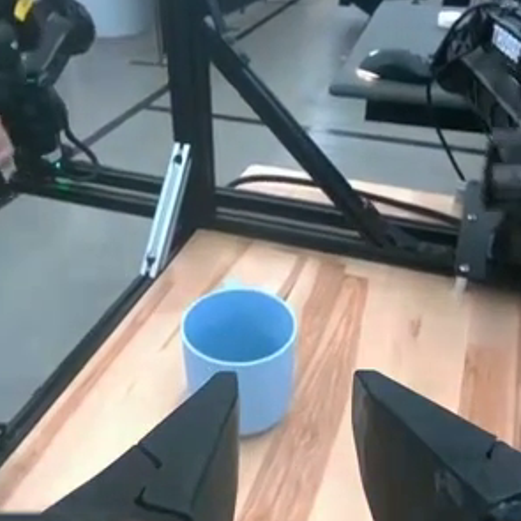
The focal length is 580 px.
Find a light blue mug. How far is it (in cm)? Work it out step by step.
Position in the image: (241, 322)
Edge pixels: (183, 356), (294, 364)
Size in the image = sqrt((294 - 183)**2 + (364 - 356)**2) = 111 px
Physical size ~ 8.0 cm
Distance = focal length * physical size / size in the image = 580 * 8.0 / 111 = 41.8 cm
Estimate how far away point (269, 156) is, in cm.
260.7
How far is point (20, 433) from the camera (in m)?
0.462
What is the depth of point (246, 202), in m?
0.717
